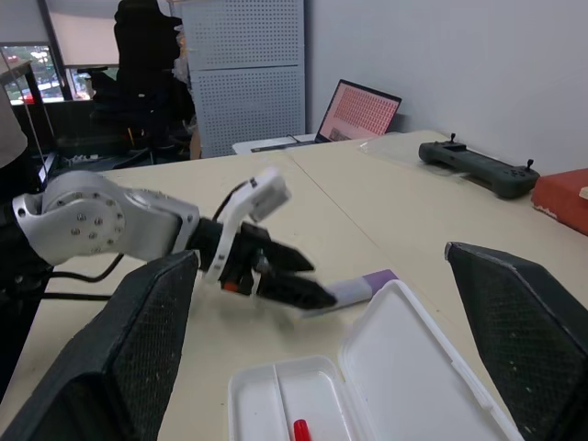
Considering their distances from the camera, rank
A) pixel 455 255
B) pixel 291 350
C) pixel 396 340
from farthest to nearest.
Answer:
pixel 291 350
pixel 396 340
pixel 455 255

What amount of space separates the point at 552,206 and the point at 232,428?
52.1cm

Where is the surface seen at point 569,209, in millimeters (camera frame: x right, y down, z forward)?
(385, -17, 490)

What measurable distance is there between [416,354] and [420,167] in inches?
21.04

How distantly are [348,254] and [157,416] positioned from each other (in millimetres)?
391

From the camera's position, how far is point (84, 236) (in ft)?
0.87

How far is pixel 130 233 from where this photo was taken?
28.2 cm

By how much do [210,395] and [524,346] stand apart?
267 mm

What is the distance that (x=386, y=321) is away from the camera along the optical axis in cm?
27.1

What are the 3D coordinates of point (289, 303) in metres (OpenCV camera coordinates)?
(0.001, 0.076, 0.333)

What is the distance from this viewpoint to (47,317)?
35.9 cm

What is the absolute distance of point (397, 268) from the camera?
1.385 ft

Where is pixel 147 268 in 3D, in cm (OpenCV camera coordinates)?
(-3.2, 1.1, 8.2)

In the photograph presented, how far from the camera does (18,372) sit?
30.4 centimetres

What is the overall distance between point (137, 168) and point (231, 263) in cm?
50.4

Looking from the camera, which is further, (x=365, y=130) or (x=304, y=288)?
(x=365, y=130)

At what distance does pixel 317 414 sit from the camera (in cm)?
26.5

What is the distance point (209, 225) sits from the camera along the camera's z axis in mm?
310

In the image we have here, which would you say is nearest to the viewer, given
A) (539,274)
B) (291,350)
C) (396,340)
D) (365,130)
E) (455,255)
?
(539,274)

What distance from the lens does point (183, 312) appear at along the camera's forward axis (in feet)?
0.29

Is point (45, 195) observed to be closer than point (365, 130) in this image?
Yes

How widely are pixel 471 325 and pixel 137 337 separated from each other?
79 mm
